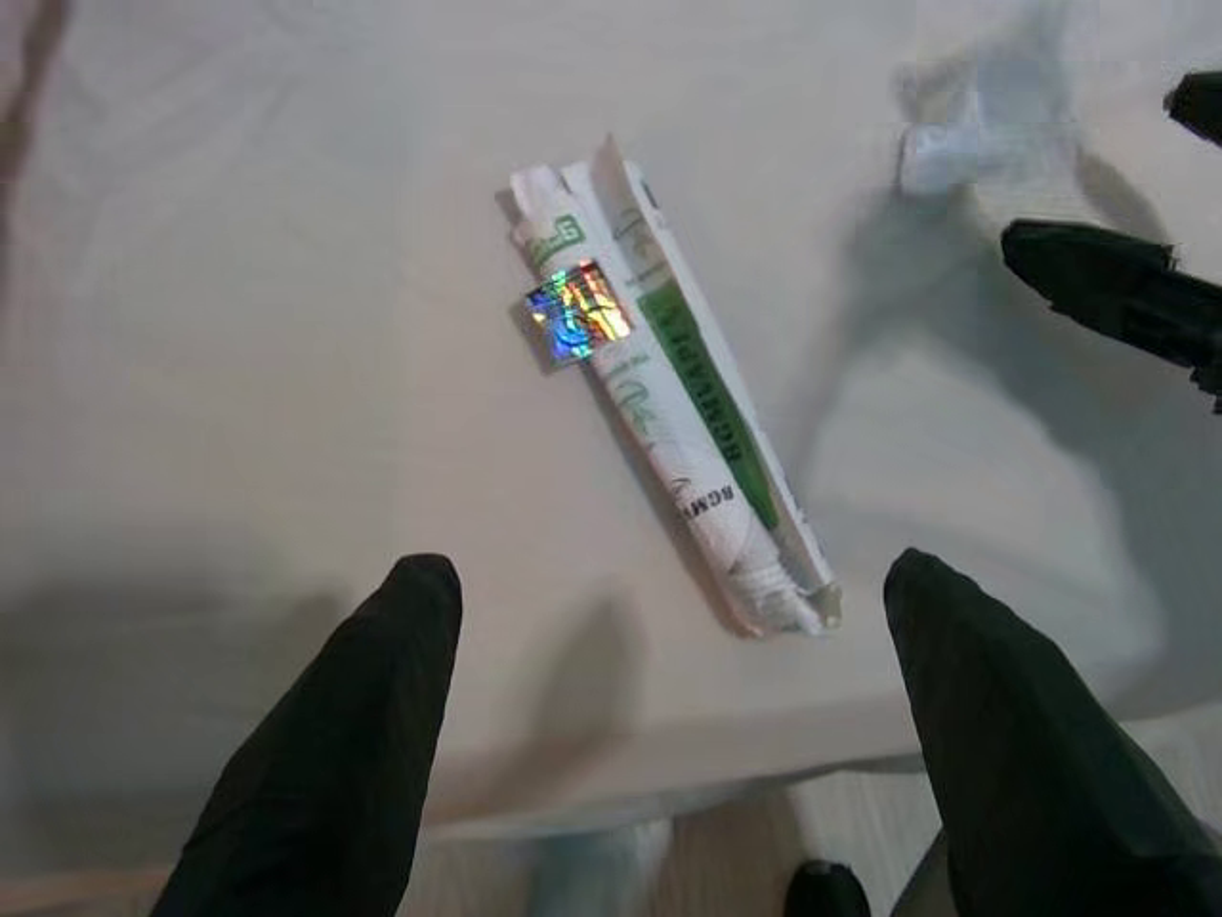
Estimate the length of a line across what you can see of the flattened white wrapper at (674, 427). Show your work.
Actual size: about 13.6 cm
Edges: (542, 167), (779, 633)
Size in the image = sqrt((779 - 542)^2 + (633 - 167)^2) = 523 px
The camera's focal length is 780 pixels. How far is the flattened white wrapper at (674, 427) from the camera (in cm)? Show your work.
Depth = focal length * actual size / size in the image = 780 * 13.6 / 523 = 20.3 cm
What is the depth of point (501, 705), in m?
0.17
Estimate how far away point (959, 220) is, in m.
0.23
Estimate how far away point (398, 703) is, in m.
0.07
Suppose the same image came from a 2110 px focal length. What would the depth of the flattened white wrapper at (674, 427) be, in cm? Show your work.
Depth = focal length * actual size / size in the image = 2110 * 13.6 / 523 = 54.9 cm
